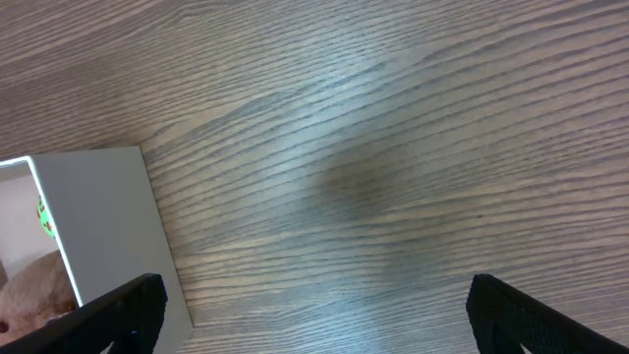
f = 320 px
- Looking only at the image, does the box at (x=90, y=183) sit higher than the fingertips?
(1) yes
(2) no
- 1
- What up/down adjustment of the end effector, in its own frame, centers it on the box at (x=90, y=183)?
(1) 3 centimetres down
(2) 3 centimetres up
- 1
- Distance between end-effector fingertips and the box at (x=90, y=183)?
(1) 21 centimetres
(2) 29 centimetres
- 1
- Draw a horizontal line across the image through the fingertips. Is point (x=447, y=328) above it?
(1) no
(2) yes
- 1
